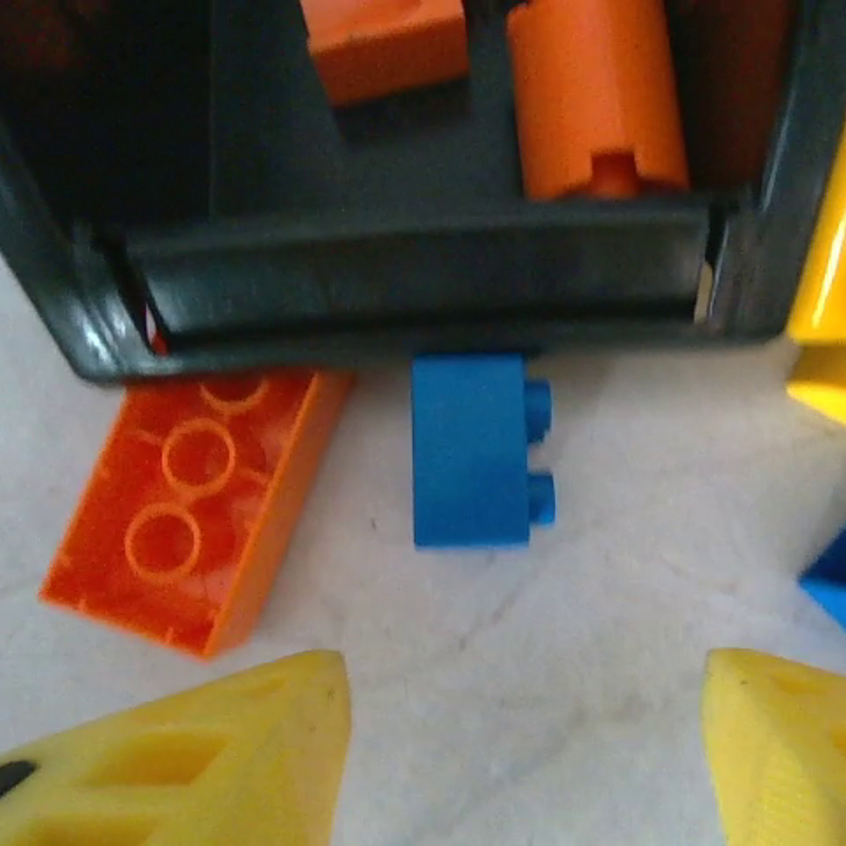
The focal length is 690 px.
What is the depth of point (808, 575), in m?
0.14
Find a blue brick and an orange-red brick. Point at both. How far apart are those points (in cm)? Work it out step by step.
Blue brick: at (473, 450), depth ≈ 11.3 cm
Orange-red brick: at (194, 512), depth ≈ 12.2 cm
Gap across the image ≈ 5.1 cm
Depth gap = 12.2 - 11.3 = 0.9 cm
Straight-line distance = √(gap across the image² + depth gap²) = √(5.1² + 0.9²) = 5.2 cm
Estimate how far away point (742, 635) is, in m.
0.14
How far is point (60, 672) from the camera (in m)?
0.14
